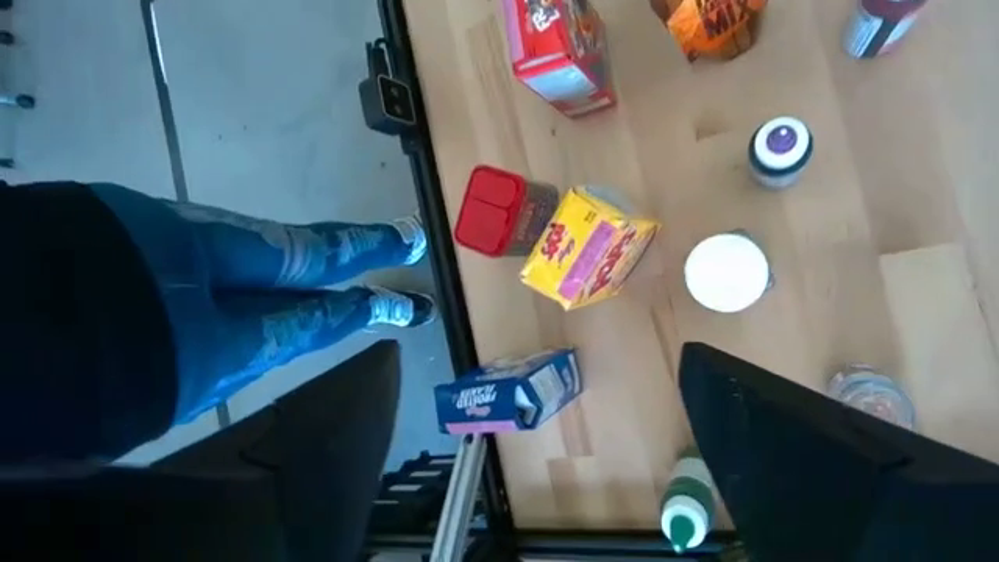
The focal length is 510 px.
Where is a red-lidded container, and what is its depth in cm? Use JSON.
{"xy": [511, 203], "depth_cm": 38.1}
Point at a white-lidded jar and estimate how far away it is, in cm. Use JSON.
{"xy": [782, 142], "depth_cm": 28.4}
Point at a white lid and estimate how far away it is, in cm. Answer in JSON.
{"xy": [726, 270], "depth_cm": 29.1}
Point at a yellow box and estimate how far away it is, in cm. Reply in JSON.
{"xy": [587, 250], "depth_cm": 31.1}
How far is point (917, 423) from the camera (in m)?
0.34
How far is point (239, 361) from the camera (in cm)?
79.0
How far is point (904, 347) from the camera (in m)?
0.34
